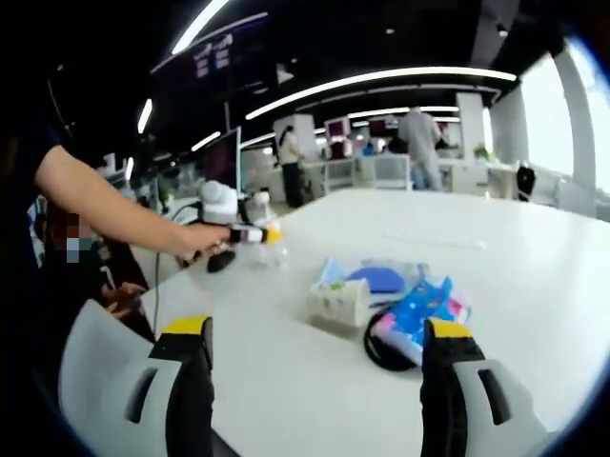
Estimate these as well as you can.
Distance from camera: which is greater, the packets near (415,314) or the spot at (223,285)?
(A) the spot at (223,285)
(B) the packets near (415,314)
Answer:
(A)
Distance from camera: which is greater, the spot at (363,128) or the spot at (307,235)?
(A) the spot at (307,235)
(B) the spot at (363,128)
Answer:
(B)
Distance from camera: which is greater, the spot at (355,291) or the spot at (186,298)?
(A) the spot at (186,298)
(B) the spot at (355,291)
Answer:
(A)
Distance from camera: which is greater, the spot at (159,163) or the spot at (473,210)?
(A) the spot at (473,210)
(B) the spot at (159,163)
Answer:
(B)
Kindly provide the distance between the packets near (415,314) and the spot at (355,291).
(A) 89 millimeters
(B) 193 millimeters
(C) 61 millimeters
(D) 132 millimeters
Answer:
(A)
